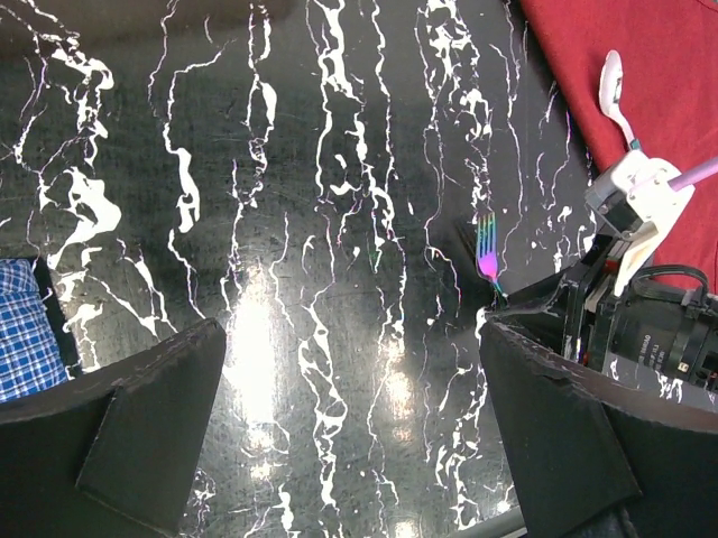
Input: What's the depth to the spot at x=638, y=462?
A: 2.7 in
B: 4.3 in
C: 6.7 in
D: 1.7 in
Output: A
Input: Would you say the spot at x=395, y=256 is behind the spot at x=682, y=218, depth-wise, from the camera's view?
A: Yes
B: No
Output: B
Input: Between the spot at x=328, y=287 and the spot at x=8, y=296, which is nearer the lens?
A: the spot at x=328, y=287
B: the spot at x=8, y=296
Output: B
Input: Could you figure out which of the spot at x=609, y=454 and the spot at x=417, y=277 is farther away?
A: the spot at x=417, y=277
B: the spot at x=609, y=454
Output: A
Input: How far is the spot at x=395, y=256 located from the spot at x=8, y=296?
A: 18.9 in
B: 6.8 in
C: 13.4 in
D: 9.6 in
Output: D
